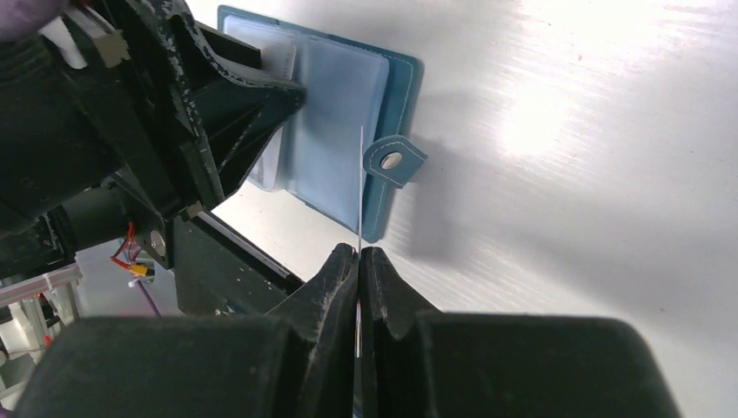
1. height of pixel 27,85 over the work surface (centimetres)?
Its height is 13.5 cm.
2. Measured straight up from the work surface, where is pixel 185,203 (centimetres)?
Its height is 9.3 cm.
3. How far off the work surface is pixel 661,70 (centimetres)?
It's 0.0 cm up.
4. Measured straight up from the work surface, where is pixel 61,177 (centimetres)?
It's 13.2 cm up.
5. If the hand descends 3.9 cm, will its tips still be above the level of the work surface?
yep
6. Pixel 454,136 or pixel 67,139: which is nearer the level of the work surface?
It's pixel 454,136.
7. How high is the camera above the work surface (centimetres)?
It's 16.6 cm up.
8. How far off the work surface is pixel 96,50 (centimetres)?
It's 12.4 cm up.
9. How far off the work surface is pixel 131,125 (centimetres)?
Its height is 11.5 cm.
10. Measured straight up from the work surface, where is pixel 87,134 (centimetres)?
It's 12.4 cm up.
